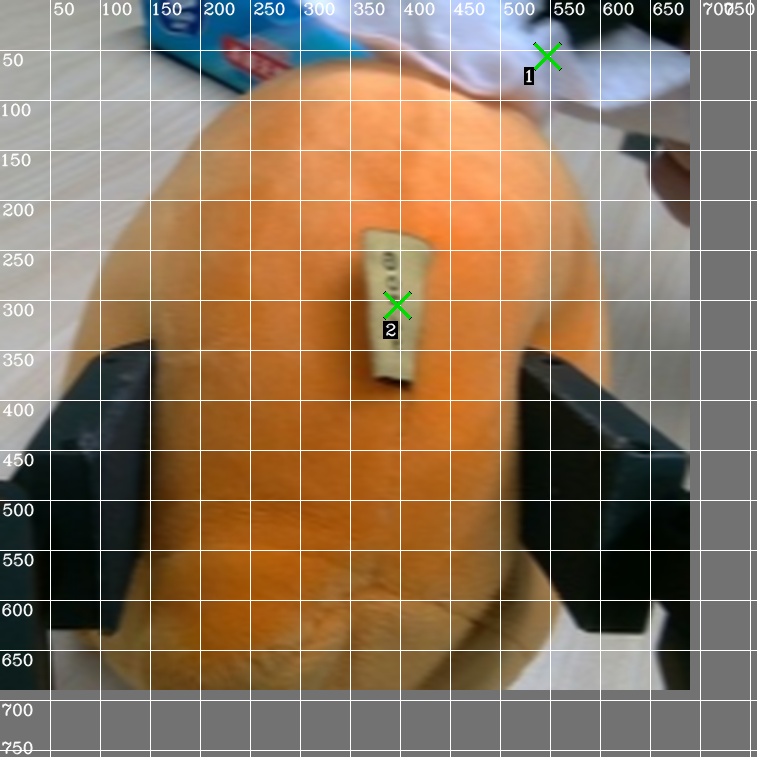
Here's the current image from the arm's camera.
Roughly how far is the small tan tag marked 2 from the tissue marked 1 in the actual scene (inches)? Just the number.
3.1
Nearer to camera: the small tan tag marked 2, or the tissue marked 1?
small tan tag
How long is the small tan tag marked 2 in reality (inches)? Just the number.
0.8
